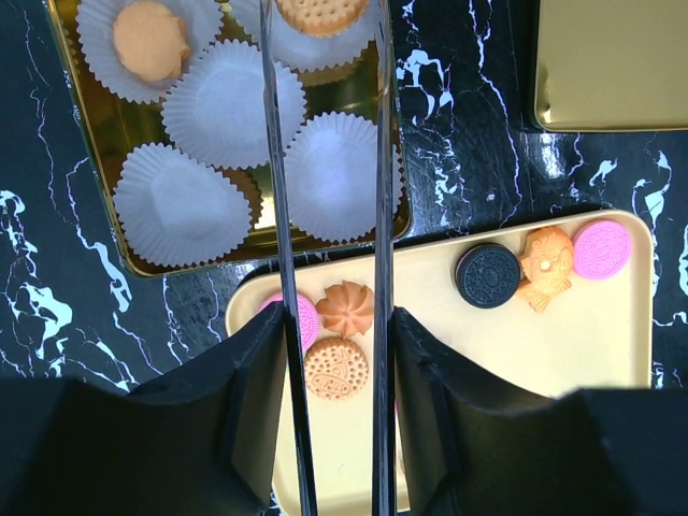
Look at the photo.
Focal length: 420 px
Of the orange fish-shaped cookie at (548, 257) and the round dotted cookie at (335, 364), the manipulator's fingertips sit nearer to the round dotted cookie.
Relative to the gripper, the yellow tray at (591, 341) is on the right.
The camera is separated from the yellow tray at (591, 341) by 32.3 cm.
